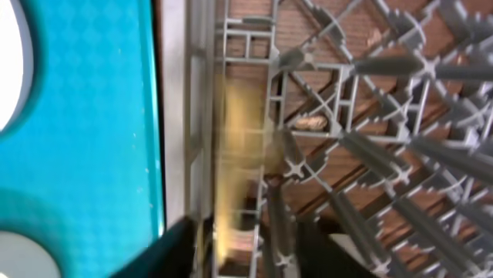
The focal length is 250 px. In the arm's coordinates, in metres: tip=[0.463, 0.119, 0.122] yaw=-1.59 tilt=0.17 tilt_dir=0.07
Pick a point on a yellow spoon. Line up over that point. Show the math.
Yellow spoon: pixel (239, 154)
Spot straight below the gripper: (246, 144)
Offset right in the image ≈ -0.006 m
Offset up in the image ≈ -0.009 m
Image right, in the arm's axes = (cos(yaw), sin(yaw)) = (cos(-1.59), sin(-1.59)) = (-0.019, -1.000)
Image up, in the arm's axes = (-sin(yaw), cos(yaw)) = (1.000, -0.019)
Move = offset right · image right + offset up · image up = -0.006 · (-0.019, -1.000) + (-0.009) · (1.000, -0.019) = (-0.009, 0.006) m
Target = tip + move = (0.463, 0.119) + (-0.009, 0.006) = (0.454, 0.125) m
Length of the move = √((-0.009)² + 0.006²) = 0.011 m
Already lined up (within 0.02 m)? 0.011 < 0.02, so yes
